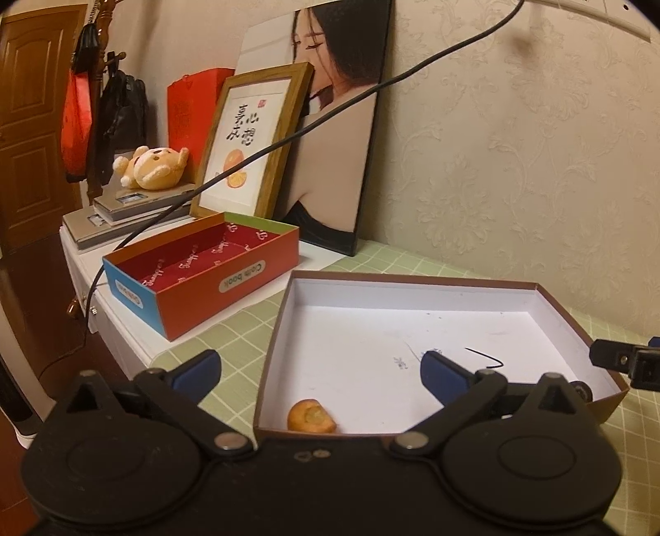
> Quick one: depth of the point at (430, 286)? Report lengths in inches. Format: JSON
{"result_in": 13.7}
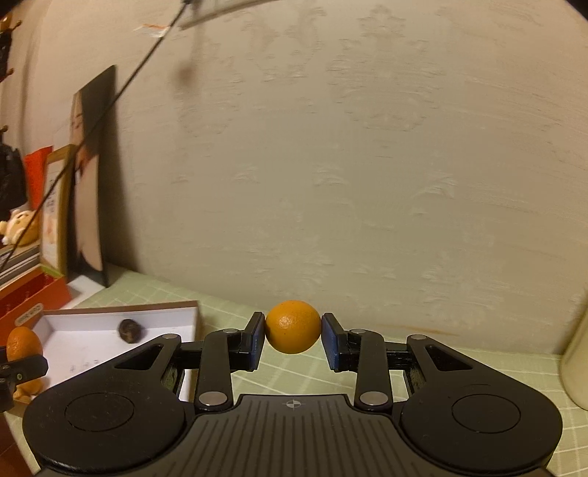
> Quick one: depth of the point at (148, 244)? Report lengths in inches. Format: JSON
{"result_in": 21.3}
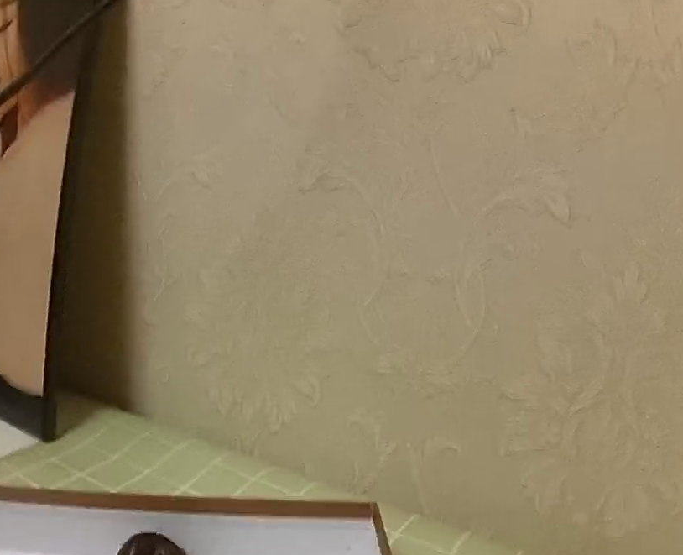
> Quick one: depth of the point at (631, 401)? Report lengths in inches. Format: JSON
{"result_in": 13.5}
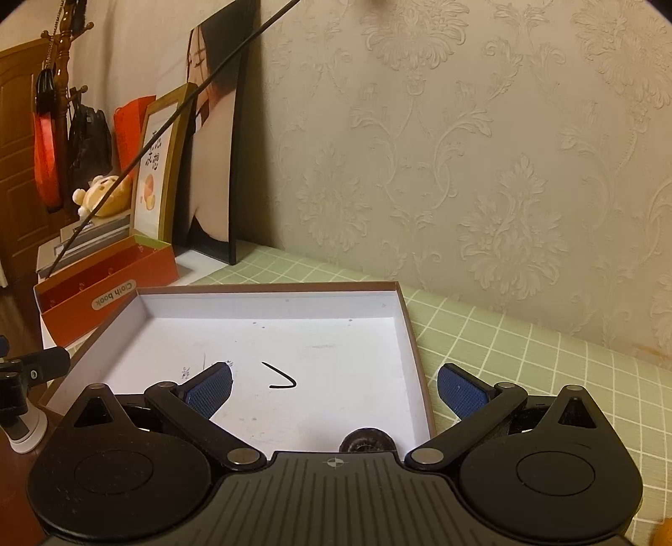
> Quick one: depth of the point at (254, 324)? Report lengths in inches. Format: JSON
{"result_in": 13.7}
